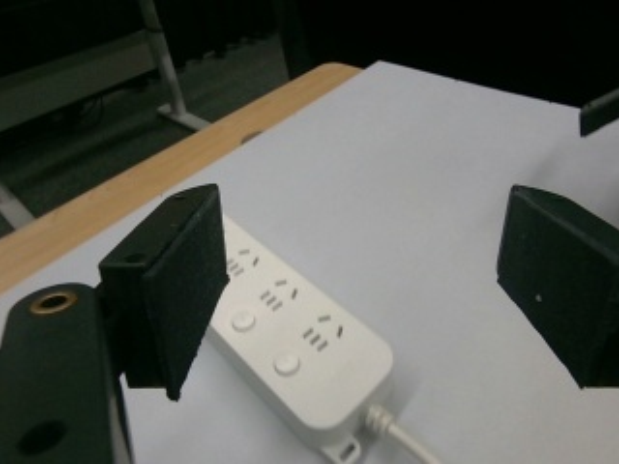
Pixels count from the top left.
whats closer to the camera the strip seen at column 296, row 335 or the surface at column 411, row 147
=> The strip seen at column 296, row 335.
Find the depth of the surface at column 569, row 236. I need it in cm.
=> 8.2 cm.
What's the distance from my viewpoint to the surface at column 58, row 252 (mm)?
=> 394 mm.
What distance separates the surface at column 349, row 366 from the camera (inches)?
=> 9.4 in.
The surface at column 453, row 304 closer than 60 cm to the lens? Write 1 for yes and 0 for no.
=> 1
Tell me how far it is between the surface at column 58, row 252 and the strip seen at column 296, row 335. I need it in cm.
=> 26.4 cm.
